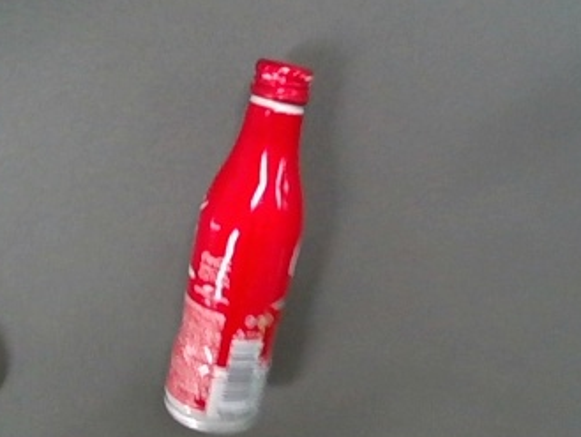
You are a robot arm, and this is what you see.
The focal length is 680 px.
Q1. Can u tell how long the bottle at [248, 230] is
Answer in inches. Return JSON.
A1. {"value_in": 7.0}

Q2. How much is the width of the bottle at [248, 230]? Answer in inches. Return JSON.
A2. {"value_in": 1.9}

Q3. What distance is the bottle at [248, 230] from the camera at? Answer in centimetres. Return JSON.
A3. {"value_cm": 30.5}

